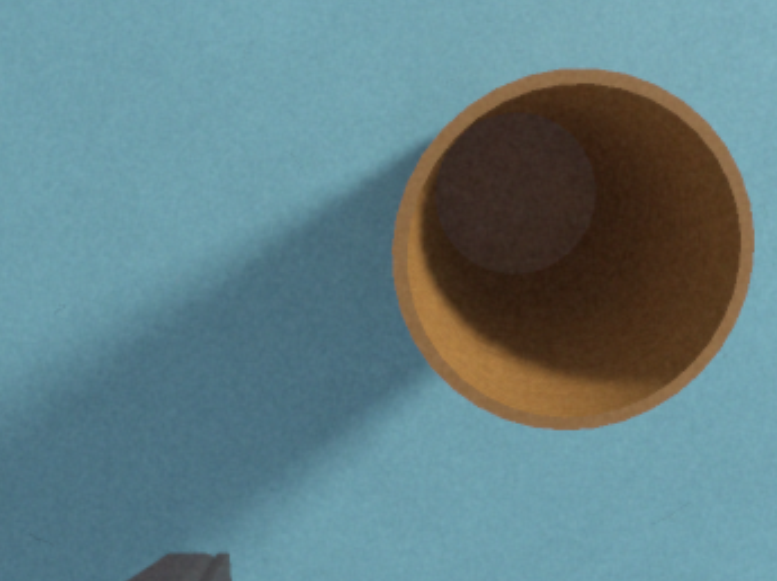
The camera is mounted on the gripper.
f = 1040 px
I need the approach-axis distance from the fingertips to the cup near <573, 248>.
187 mm

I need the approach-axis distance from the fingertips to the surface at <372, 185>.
182 mm

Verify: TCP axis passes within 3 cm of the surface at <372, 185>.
Nope

